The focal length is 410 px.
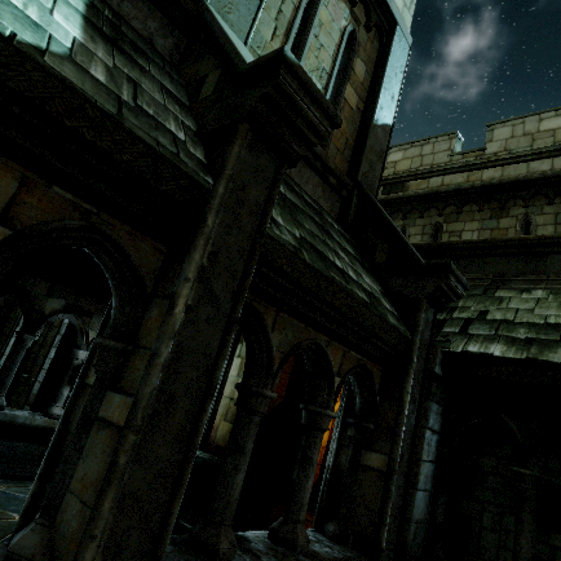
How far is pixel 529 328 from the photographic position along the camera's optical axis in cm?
491

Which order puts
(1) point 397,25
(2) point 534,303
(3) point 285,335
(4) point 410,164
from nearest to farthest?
1. (3) point 285,335
2. (2) point 534,303
3. (1) point 397,25
4. (4) point 410,164

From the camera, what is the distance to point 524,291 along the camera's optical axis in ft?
18.8

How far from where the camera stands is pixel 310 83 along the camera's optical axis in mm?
2810

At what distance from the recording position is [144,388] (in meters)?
2.25

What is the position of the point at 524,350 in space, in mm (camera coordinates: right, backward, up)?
(2769, -4578, -800)

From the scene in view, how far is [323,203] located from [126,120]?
13.3ft

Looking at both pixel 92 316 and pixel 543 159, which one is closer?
pixel 92 316

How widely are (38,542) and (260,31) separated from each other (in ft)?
17.8

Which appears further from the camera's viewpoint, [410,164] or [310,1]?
[410,164]

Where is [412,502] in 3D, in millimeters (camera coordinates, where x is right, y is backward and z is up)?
(1467, -4512, -2448)

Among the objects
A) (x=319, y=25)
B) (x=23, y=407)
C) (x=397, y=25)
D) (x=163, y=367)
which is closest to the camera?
(x=163, y=367)

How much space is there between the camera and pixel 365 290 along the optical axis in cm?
451

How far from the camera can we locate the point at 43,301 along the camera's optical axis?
7.43 meters

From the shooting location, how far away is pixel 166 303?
2.53 m

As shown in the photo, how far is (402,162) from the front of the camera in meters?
12.7

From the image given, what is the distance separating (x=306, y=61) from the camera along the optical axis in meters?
5.83

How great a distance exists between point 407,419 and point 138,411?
3.41 metres

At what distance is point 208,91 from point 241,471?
10.2 feet

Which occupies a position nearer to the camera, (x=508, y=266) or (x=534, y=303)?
(x=534, y=303)

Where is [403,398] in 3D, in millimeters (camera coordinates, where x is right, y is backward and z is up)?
(1391, -4591, -1329)

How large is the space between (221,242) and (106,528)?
166 centimetres

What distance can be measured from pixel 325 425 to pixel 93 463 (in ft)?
7.75
